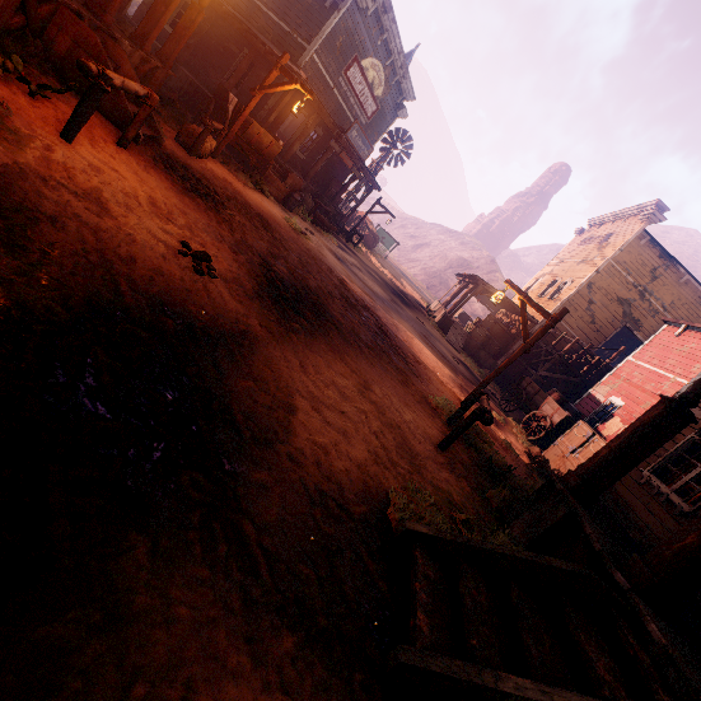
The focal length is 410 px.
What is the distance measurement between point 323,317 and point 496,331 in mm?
18458

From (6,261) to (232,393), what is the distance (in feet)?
5.40

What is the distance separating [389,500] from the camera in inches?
150

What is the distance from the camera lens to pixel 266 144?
12107mm

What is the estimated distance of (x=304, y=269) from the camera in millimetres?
9083

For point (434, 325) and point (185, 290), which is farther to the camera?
point (434, 325)

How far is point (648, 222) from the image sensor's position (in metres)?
20.5

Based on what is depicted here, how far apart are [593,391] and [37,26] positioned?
775 inches

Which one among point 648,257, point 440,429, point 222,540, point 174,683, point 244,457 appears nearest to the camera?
point 174,683

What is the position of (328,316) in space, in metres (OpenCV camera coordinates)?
(-0.39, -0.64, 7.44)

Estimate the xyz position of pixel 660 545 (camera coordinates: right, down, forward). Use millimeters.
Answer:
(2787, 1742, 3599)

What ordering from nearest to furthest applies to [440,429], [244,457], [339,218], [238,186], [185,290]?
[244,457]
[185,290]
[440,429]
[238,186]
[339,218]

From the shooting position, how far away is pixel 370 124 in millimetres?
23580

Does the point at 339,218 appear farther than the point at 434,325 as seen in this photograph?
Yes

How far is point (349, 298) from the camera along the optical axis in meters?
10.3

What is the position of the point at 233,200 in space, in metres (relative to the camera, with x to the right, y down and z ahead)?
(-2.61, -3.38, 9.15)

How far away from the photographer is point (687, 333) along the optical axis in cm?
1476

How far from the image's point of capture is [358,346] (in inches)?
287

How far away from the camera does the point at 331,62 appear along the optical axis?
1759 centimetres

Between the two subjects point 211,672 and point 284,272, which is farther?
point 284,272

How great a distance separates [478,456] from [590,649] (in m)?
4.57

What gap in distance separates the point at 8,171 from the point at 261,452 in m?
3.10

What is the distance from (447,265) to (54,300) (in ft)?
240
